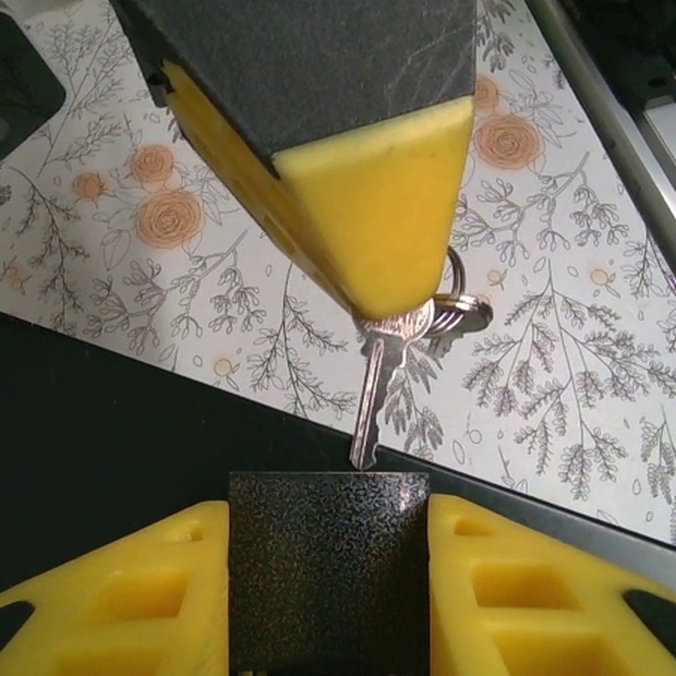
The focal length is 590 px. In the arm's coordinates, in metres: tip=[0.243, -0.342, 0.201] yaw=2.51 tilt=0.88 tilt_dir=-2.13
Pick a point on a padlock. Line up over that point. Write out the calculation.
Padlock: pixel (329, 558)
Where the gripper would land: (326, 530)
Error right in the image ≈ 0.002 m
Error up in the image ≈ -0.004 m
Image right, in the arm's axes = (cos(yaw), sin(yaw)) = (cos(2.51), sin(2.51)) = (-0.807, 0.590)
Image up, in the arm's axes = (-sin(yaw), cos(yaw)) = (-0.590, -0.807)
Move = error right × image right + error up × image up = 0.002 × (-0.807, 0.590) + (-0.004) × (-0.590, -0.807) = (0.001, 0.004) m
Goal = tip + move = (0.243, -0.342) + (0.001, 0.004) = (0.244, -0.338) m
Distance to move = √(0.001² + 0.004²) = 0.004 m
Lined up before the move (within 0.02 m)? 0.004 < 0.02, so yes
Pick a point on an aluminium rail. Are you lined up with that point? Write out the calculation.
Aluminium rail: pixel (670, 182)
Where the gripper would land: (326, 530)
Error right in the image ≈ 0.184 m
Error up in the image ≈ 0.195 m
Image right, in the arm's axes = (cos(yaw), sin(yaw)) = (cos(2.51), sin(2.51)) = (-0.807, 0.590)
Image up, in the arm's axes = (-sin(yaw), cos(yaw)) = (-0.590, -0.807)
Move = error right × image right + error up × image up = 0.184 × (-0.807, 0.590) + 0.195 × (-0.590, -0.807) = (-0.264, -0.049) m
Goal = tip + move = (0.243, -0.342) + (-0.264, -0.049) = (-0.021, -0.391) m
Distance to move = √((-0.264)² + (-0.049)²) = 0.269 m
Lined up (within 0.02 m)? 0.269 ≥ 0.02, so no
